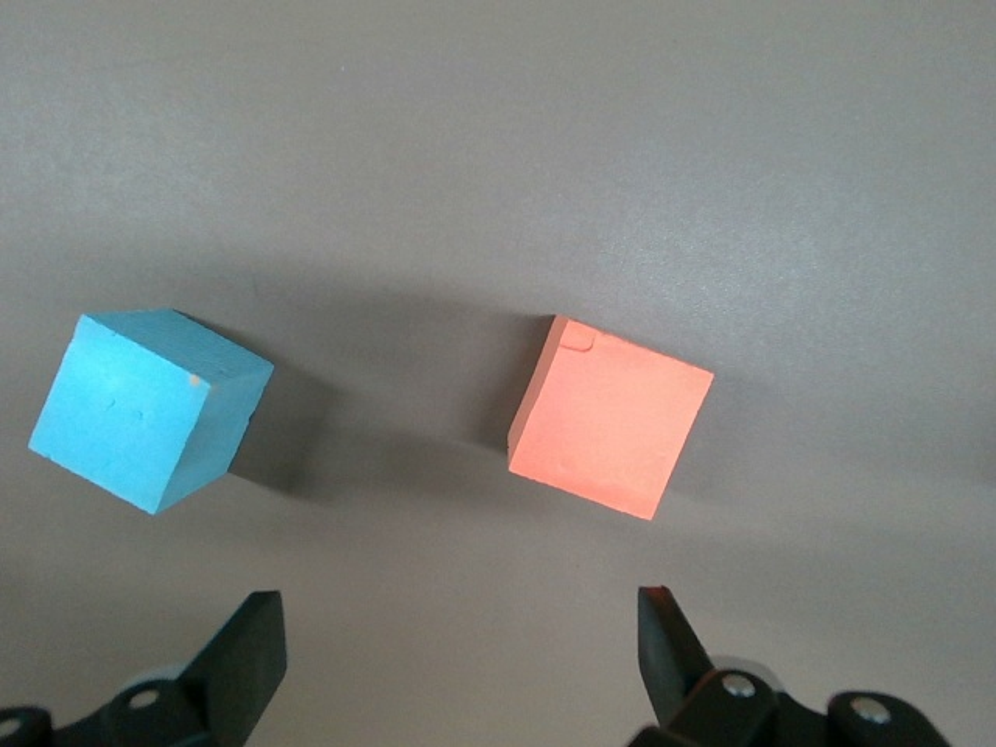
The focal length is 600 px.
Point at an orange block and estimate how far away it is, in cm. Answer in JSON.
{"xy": [612, 419], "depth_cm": 22.6}
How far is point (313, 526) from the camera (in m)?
0.30
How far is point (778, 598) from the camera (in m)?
0.29
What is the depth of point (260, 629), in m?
0.13
